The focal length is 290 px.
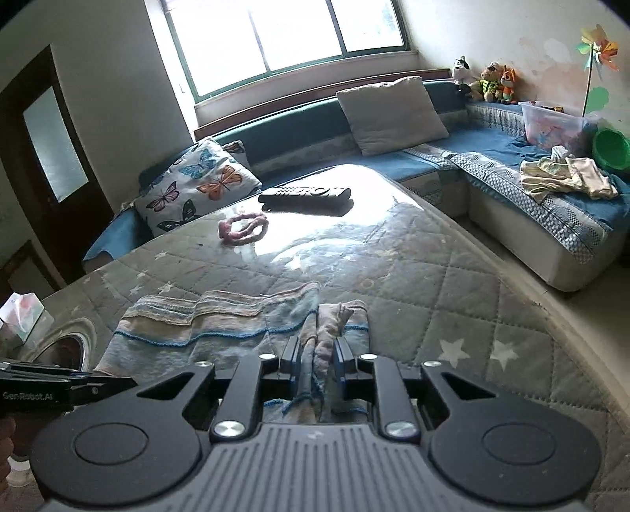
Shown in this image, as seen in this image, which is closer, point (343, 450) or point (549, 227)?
point (343, 450)

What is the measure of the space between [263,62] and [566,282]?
8.996ft

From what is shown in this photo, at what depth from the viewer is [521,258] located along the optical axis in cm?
107.1

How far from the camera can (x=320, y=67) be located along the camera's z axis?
6.939 feet

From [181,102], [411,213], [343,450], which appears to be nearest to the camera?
[343,450]

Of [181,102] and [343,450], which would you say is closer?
[343,450]

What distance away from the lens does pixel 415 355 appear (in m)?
0.189

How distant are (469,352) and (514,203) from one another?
43.45 inches

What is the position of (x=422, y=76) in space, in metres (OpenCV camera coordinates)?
(0.917, -1.670, 1.956)

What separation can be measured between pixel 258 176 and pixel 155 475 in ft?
6.027

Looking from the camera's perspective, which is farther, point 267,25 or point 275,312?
point 267,25

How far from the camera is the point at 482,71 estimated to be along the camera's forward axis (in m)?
1.512

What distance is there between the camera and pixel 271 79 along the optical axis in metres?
2.094

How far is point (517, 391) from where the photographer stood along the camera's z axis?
0.462ft

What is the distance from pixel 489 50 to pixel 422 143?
98.3 centimetres

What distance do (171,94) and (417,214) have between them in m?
1.949

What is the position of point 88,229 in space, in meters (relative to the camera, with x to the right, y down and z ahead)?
(-1.955, -0.361, 1.917)

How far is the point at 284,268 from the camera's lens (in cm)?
31.7

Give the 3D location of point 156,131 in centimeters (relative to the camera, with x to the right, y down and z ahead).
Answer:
(-108.2, -95.6, 159.7)

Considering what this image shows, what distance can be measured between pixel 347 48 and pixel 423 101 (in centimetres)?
122.1

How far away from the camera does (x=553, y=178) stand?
0.831 meters

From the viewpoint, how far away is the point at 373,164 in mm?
1512

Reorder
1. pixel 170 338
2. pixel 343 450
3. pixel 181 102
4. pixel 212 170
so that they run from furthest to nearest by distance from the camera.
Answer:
pixel 181 102 > pixel 212 170 > pixel 170 338 > pixel 343 450
